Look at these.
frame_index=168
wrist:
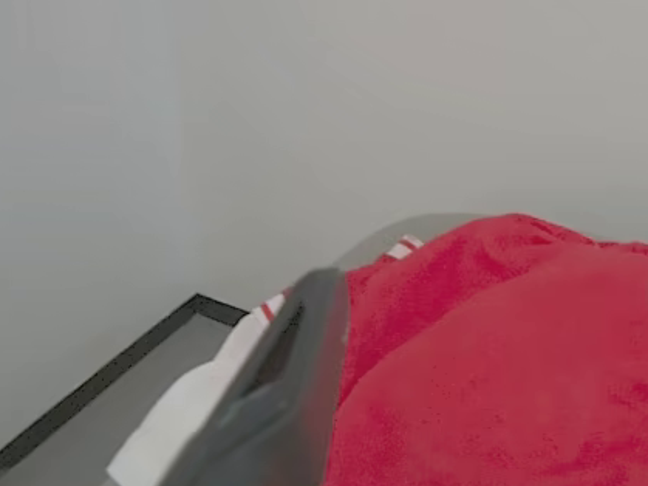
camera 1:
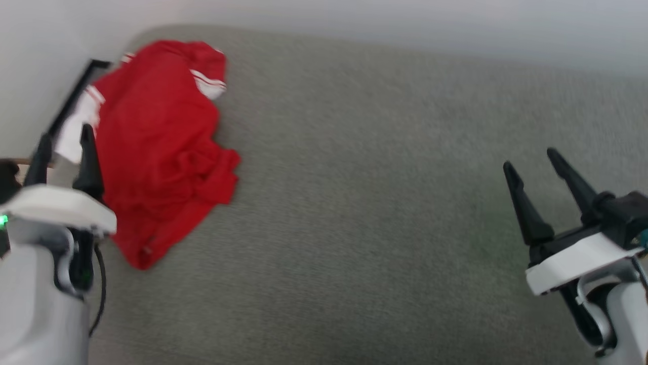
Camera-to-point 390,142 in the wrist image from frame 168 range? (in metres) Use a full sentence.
Point 390,142 in the wrist image from frame 168 has a depth from the camera of 0.666 m.

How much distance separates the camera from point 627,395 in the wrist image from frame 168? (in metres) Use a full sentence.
Looking through the camera, point 627,395 in the wrist image from frame 168 is about 0.269 m away.

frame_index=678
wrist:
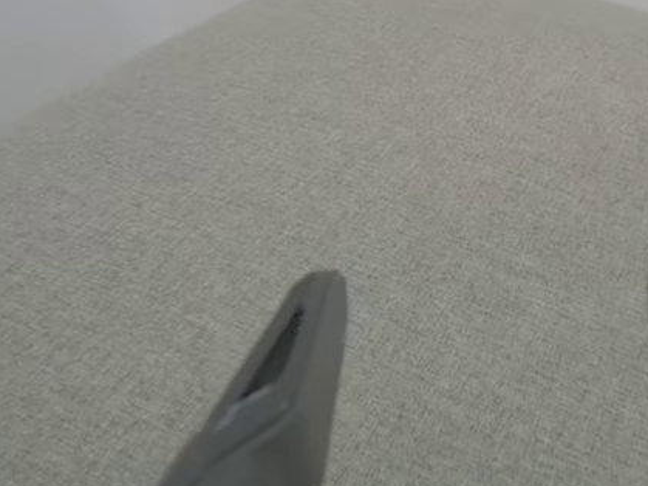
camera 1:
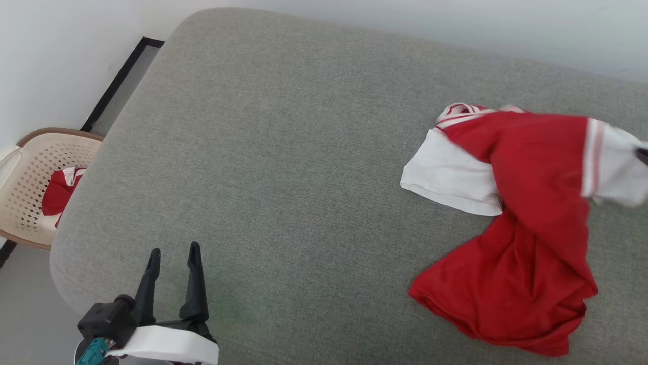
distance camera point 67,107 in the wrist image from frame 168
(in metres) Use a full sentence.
The photo places point 67,107 in the wrist image from frame 168 at a depth of 0.719 m.

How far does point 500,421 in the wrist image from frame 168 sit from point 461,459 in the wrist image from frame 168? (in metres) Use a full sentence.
Measured in 3D, the distance from point 461,459 in the wrist image from frame 168 to point 500,421 in the wrist image from frame 168 is 0.019 m.

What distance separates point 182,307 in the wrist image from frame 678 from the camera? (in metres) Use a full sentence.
From the lens, point 182,307 in the wrist image from frame 678 is about 0.260 m away.

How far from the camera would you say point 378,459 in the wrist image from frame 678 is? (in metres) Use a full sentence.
The range from the camera to point 378,459 in the wrist image from frame 678 is 0.217 m.

